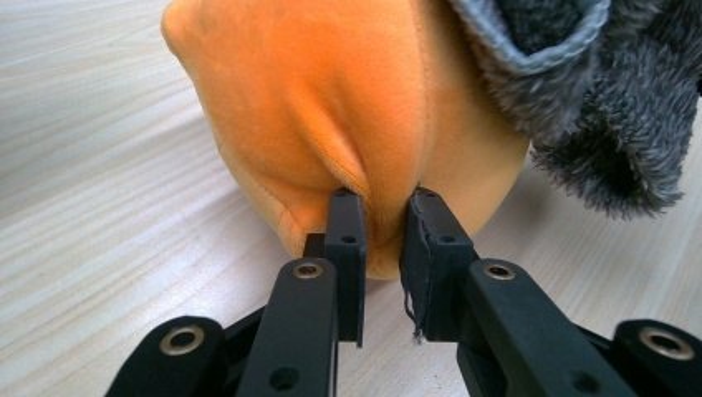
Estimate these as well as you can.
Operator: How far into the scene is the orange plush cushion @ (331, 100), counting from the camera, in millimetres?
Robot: Maybe 106 mm.
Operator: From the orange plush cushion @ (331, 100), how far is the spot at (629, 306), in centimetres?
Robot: It's about 17 cm.
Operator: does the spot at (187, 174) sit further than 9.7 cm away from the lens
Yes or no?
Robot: yes
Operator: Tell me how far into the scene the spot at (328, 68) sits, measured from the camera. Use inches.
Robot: 4 in from the camera.
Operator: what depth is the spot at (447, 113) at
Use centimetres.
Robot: Estimated at 9 cm.
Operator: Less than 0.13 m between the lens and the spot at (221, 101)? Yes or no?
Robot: yes
